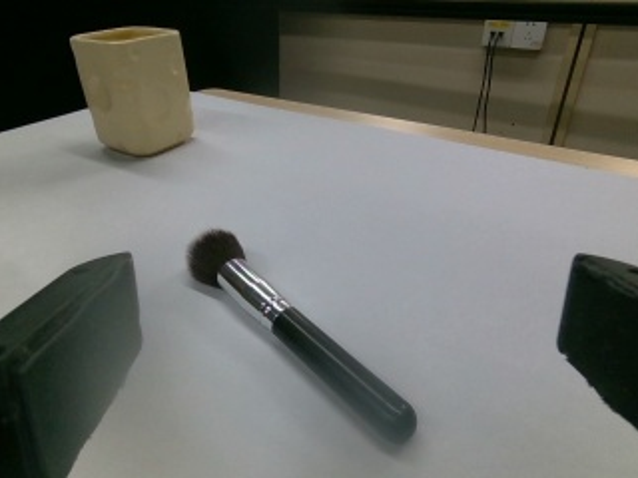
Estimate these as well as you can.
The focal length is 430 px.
In real life, the one that is shorter in length out of the cream square cup at pixel (130, 62) and the silver ferrule at pixel (246, 285) is the silver ferrule.
The move from the makeup brush at pixel (220, 269) to the cream square cup at pixel (130, 62) in camera left/right, up/down and forward/back is 4.3 inches left, 6.8 inches up and 5.5 inches forward.
versus the silver ferrule at pixel (246, 285), the cream square cup at pixel (130, 62) in camera depth: farther
Moving the silver ferrule at pixel (246, 285) over to the cream square cup at pixel (130, 62) requires a horizontal shift in the frame to the left.
Toward the silver ferrule at pixel (246, 285), the cream square cup at pixel (130, 62) must move in the image in this vertical direction: down.
